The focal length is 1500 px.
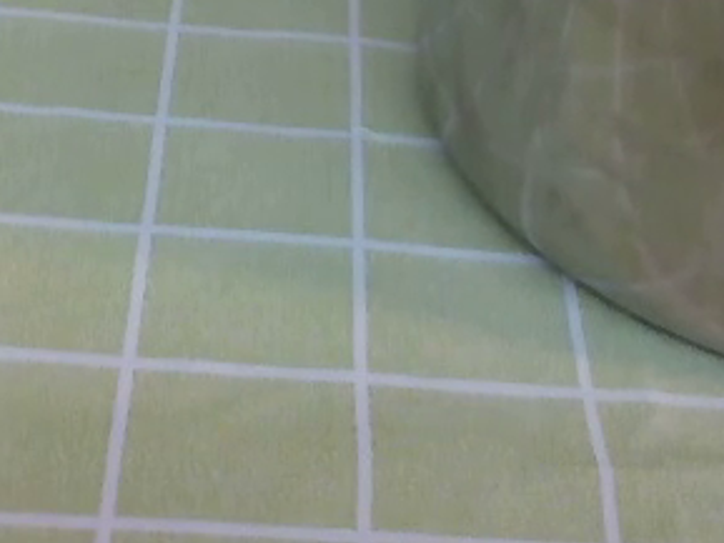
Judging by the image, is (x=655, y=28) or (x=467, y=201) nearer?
(x=655, y=28)

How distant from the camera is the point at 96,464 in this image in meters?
0.301

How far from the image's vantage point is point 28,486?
0.971 ft

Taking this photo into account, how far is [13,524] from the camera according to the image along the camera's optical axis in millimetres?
289

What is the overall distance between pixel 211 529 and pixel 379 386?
0.051m

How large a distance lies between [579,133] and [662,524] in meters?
0.083

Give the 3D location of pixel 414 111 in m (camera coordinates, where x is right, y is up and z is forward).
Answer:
(0.014, 0.043, 0.395)

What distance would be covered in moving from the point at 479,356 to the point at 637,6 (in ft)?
0.285

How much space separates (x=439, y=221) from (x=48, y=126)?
0.331 feet

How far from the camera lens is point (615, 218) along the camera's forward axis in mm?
325

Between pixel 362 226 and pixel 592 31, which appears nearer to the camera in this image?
pixel 592 31

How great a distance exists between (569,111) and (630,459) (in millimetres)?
74

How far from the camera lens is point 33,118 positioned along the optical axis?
14.85 inches

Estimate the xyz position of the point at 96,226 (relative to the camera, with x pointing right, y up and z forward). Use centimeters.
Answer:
(-6.2, 1.1, 35.1)

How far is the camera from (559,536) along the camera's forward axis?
0.980 ft

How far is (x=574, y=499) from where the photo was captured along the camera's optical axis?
30.6 cm

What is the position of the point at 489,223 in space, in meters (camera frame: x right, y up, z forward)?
(0.031, 0.012, 0.364)

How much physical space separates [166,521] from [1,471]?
1.36 inches

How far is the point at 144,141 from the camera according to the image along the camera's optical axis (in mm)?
375

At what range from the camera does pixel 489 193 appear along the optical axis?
0.356 m

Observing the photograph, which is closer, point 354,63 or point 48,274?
point 48,274
